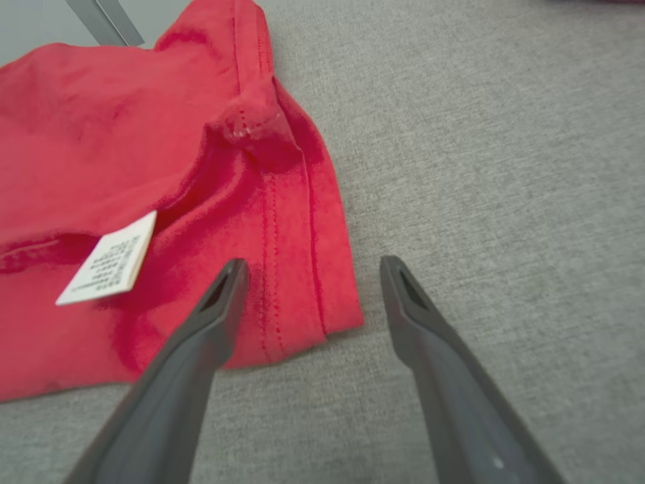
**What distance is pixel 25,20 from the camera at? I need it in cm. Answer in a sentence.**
The camera sees pixel 25,20 at a depth of 50 cm.

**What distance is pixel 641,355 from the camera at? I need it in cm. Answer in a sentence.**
The camera sees pixel 641,355 at a depth of 9 cm.

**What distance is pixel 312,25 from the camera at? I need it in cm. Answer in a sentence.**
The camera sees pixel 312,25 at a depth of 21 cm.

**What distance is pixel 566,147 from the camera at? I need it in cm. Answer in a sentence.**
The camera sees pixel 566,147 at a depth of 12 cm.

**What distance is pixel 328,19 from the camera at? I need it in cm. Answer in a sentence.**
The camera sees pixel 328,19 at a depth of 21 cm.

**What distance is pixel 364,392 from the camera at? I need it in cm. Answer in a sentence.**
The camera sees pixel 364,392 at a depth of 10 cm.

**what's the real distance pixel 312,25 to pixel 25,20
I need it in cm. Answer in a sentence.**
From pixel 312,25 to pixel 25,20 it is 61 cm.

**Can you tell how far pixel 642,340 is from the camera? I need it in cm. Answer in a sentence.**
Pixel 642,340 is at a depth of 9 cm.

